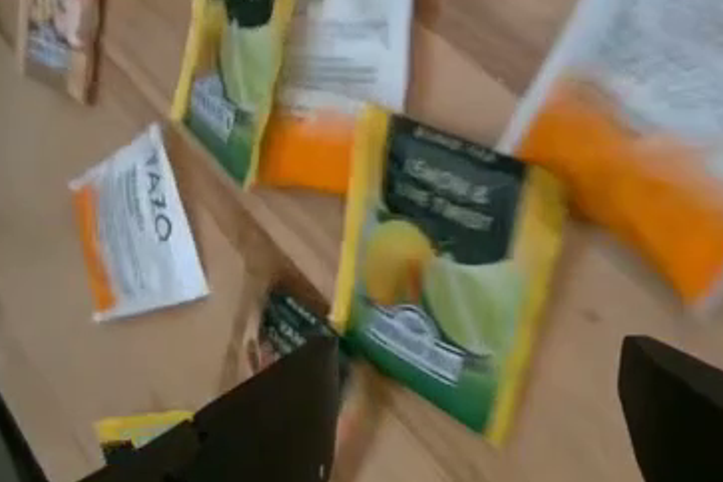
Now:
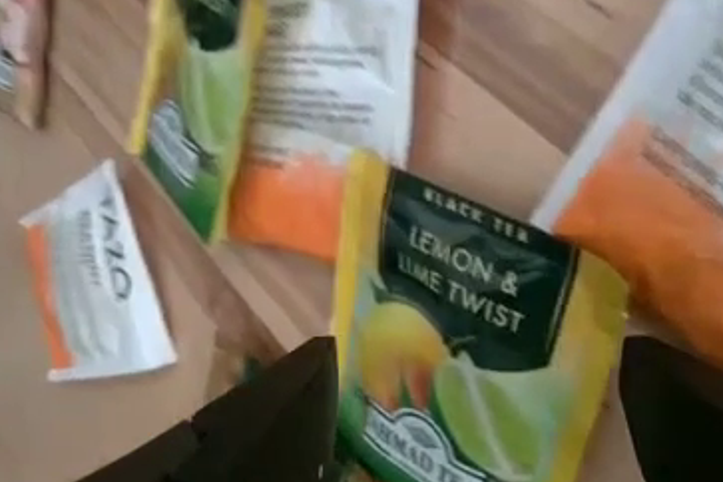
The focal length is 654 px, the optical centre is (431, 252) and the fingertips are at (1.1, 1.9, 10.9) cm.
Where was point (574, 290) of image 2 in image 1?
[527, 197]
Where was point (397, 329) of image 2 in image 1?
[394, 241]
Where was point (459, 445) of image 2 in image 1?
[442, 328]
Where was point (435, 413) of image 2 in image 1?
[424, 304]
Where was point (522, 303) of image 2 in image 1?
[491, 209]
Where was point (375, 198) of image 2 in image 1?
[379, 140]
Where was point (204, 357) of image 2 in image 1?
[234, 288]
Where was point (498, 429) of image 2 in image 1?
[473, 311]
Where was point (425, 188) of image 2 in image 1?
[418, 127]
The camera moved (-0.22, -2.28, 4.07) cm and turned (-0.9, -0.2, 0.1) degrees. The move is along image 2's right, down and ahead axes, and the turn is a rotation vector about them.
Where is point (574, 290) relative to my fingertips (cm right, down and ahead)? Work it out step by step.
Match in image 1: (527, 197)
Lens distortion: small
With the camera's turn undone = (527, 197) rotated by (0.9, 0.2, -0.1) degrees = (529, 186)
Parallax in y = 186 - 290 = -104 px
Pixels from centre = 186 - 252 = -66 px
Depth = (focal length · move down - pixels from centre · move ahead) / parallax = (654 · (-2.28) - (-66) · 4.07) / (-104) = (-1491.12 - (-268.62)) / (-104) = -1222.5 / (-104) = 11.8 cm
Right of the camera = (x - centre x) · depth / focal length = (574 - 431) · 11.8 / 654 = 2.6 cm
Down from the camera = (y - centre y) · depth / focal length = (290 - 252) · 11.8 / 654 = 0.7 cm
Offset = (right, down, depth) - fingertips = (2.6, 0.7, 11.8) - (1.1, 1.9, 10.9) = (1.5, -1.2, 0.9) cm
Is that point where the fingertips would close? maybe
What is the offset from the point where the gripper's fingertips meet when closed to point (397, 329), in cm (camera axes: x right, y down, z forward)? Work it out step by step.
Match in image 1: (394, 241)
Lens distortion: small
With the camera's turn undone = (394, 241) rotated by (0.9, 0.2, -0.1) degrees = (396, 231)
Parallax in y = 231 - 329 = -98 px
Pixels from centre = 231 - 252 = -21 px
Depth = (focal length · move down - pixels from centre · move ahead) / parallax = (654 · (-2.28) - (-21) · 4.07) / (-98) = (-1491.12 - (-85.47)) / (-98) = -1405.65 / (-98) = 14.3 cm
Right of the camera = (x - centre x) · depth / focal length = (397 - 431) · 14.3 / 654 = -0.7 cm
Down from the camera = (y - centre y) · depth / focal length = (329 - 252) · 14.3 / 654 = 1.7 cm
Offset = (right, down, depth) - fingertips = (-0.7, 1.7, 14.3) - (1.1, 1.9, 10.9) = (-1.8, -0.2, 3.4) cm
Is that point where the fingertips would close? no
